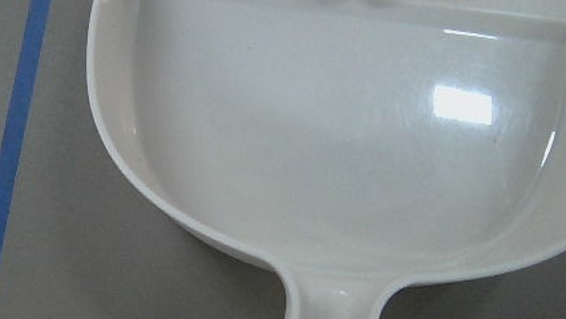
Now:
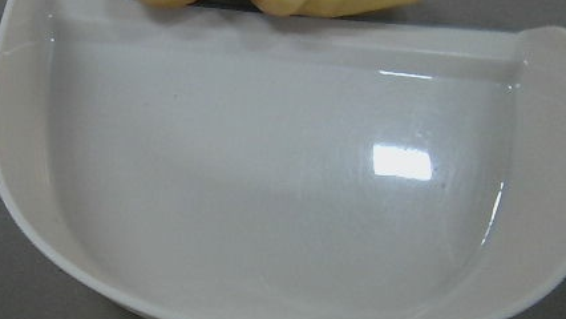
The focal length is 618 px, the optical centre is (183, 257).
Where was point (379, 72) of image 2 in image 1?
[443, 31]
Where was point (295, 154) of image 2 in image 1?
[358, 106]
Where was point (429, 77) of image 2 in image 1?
[492, 37]
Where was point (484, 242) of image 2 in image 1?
[529, 194]
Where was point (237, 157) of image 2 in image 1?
[304, 107]
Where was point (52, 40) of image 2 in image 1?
out of view
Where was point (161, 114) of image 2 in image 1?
[236, 65]
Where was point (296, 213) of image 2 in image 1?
[356, 160]
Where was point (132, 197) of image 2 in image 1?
[207, 140]
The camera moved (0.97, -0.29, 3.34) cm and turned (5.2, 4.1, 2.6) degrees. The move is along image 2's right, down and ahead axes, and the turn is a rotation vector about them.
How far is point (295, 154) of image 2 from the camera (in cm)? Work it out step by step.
Match in image 1: (358, 106)
Lens distortion: small
With the camera's turn undone = (358, 106) rotated by (-5.2, -4.1, -2.6) degrees = (303, 160)
Shift in x = 303 − 295 = 8 px, too small to triangulate
Depth ≈ 26.4 cm
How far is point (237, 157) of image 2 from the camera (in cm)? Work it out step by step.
Match in image 1: (304, 107)
Lens distortion: small
With the camera's turn undone = (304, 107) rotated by (-5.2, -4.1, -2.6) degrees = (251, 162)
Shift in x = 251 − 237 = 14 px
Pixels from centre = 251 − 183 = 68 px
Depth = (focal length × move right − pixels from centre × move ahead) ÷ shift = (618 × 0.97 − 68 × 3.34) ÷ 14 = (599.46 − 227.12) ÷ 14 = 372.34 ÷ 14 = 26.6 cm
